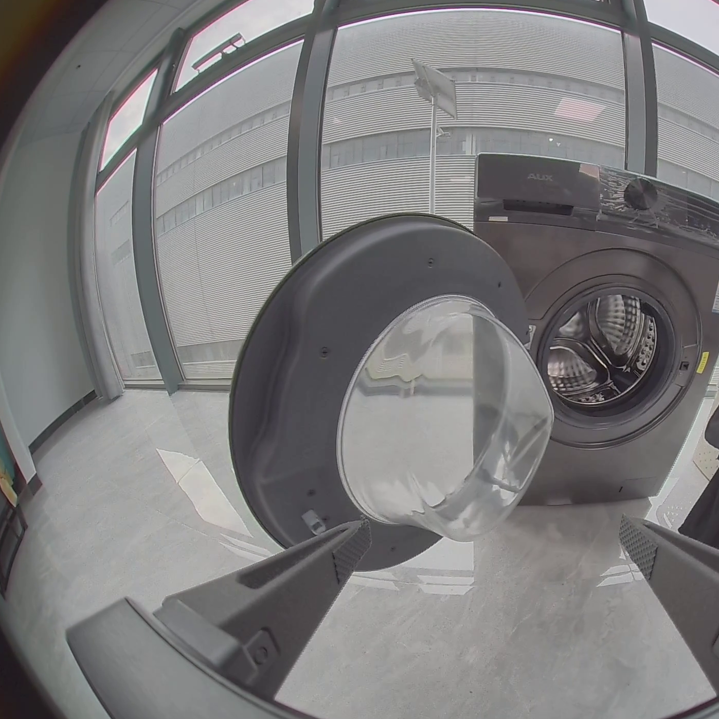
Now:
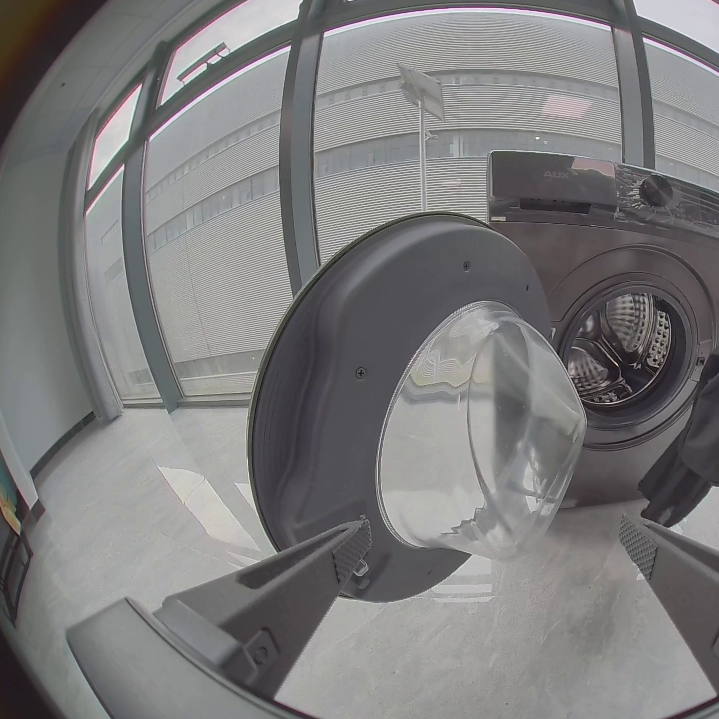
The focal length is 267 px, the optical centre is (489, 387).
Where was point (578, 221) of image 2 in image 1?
[561, 223]
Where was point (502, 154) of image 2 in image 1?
[487, 155]
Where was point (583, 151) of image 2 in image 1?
[588, 154]
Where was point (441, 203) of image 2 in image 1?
[448, 198]
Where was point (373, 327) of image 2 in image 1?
[339, 312]
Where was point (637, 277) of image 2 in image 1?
[621, 279]
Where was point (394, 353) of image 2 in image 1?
[358, 336]
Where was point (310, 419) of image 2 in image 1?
[281, 387]
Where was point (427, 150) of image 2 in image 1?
[438, 146]
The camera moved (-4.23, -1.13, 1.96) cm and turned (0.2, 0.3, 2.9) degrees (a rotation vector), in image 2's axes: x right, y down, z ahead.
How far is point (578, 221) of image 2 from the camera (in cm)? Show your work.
Match in image 1: (561, 223)
Lens distortion: too large to triangulate
Depth ≈ 39.6 cm
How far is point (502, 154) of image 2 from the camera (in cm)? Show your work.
Match in image 1: (487, 155)
Lens distortion: too large to triangulate
Depth ≈ 34.6 cm
